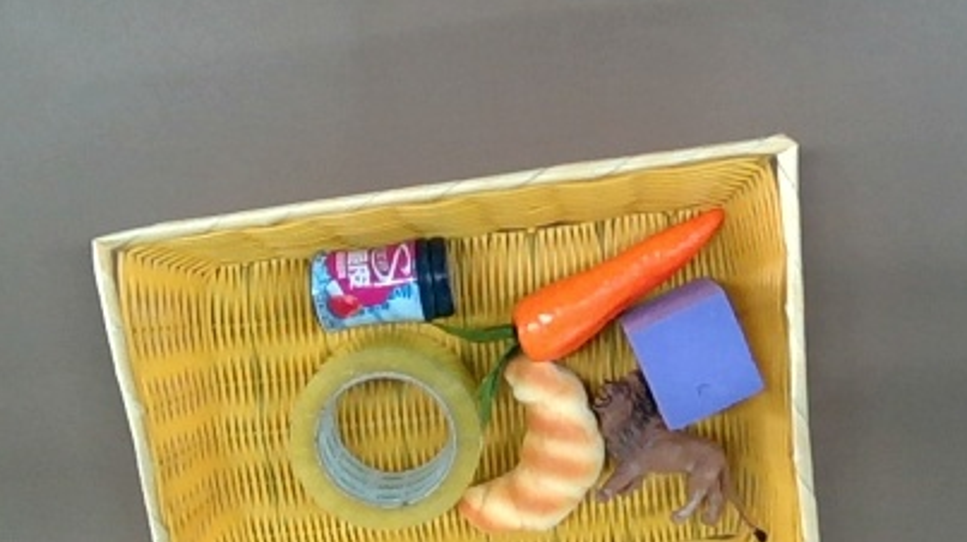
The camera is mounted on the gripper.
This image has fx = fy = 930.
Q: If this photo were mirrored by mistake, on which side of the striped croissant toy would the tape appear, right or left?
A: right
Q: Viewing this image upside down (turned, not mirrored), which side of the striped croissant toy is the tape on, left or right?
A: right
